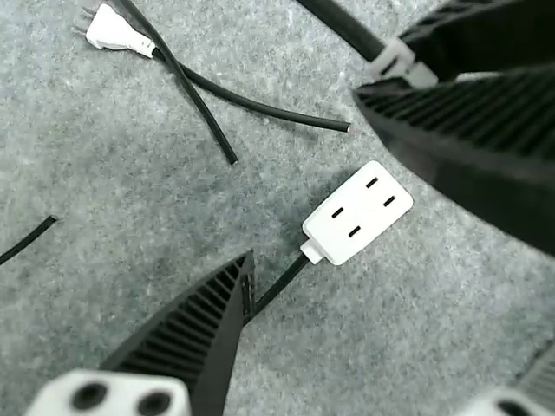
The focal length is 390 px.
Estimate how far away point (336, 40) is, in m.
0.217
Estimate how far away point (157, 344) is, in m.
0.090
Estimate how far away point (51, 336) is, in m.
0.215
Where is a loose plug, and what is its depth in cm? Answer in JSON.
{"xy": [108, 26], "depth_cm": 22.6}
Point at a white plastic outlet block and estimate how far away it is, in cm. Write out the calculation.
Pixel: (357, 212)
Edge pixels: (307, 256), (394, 180)
Size in pixels = sqrt((394 - 307)^2 + (256 - 180)^2) = 116 px
True size ≈ 5.5 cm
Distance = focal length * true size / size in pixels = 390 * 5.5 / 116 = 18.5 cm
